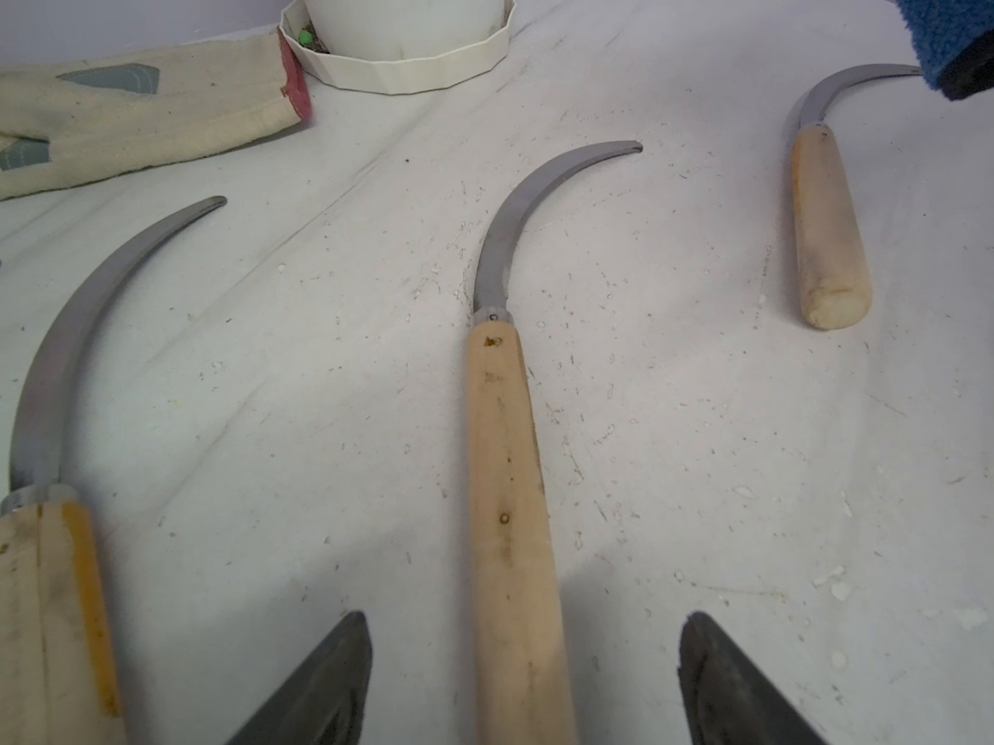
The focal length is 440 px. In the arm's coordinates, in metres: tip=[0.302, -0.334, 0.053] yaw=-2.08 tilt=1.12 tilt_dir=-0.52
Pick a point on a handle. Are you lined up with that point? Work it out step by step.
Handle: at (528, 732)
Where the gripper would land if lowered vertically: (534, 646)
Offset right in the image ≈ -0.002 m
Offset up in the image ≈ -0.015 m
Image right, in the arm's axes = (cos(yaw), sin(yaw)) = (cos(-2.08), sin(-2.08)) = (-0.487, -0.873)
Image up, in the arm's axes = (-sin(yaw), cos(yaw)) = (0.873, -0.487)
Move = offset right × image right + offset up × image up = -0.002 × (-0.487, -0.873) + (-0.015) × (0.873, -0.487) = (-0.012, 0.009) m
Target = tip + move = (0.302, -0.334) + (-0.012, 0.009) = (0.290, -0.325) m
Distance to move = √((-0.012)² + 0.009²) = 0.015 m
Lined up (within 0.02 m)? 0.015 < 0.02, so yes
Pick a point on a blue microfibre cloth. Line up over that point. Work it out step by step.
Blue microfibre cloth: at (983, 42)
Where the gripper would land if lowered vertically: (534, 646)
Offset right in the image ≈ 0.142 m
Offset up in the image ≈ 0.147 m
Image right, in the arm's axes = (cos(yaw), sin(yaw)) = (cos(-2.08), sin(-2.08)) = (-0.487, -0.873)
Image up, in the arm's axes = (-sin(yaw), cos(yaw)) = (0.873, -0.487)
Move = offset right × image right + offset up × image up = 0.142 × (-0.487, -0.873) + 0.147 × (0.873, -0.487) = (0.059, -0.196) m
Target = tip + move = (0.302, -0.334) + (0.059, -0.196) = (0.361, -0.530) m
Distance to move = √(0.059² + (-0.196)²) = 0.205 m
Lined up already (within 0.02 m)? 0.205 ≥ 0.02, so no
